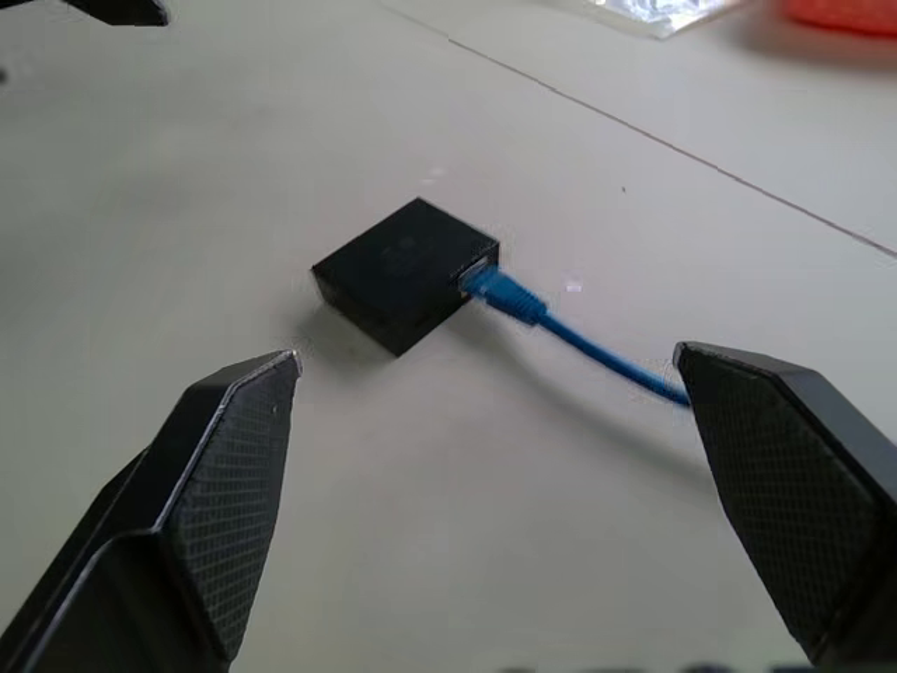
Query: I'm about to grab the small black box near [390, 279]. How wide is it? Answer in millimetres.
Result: ~57 millimetres
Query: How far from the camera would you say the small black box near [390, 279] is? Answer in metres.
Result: ~0.202 metres
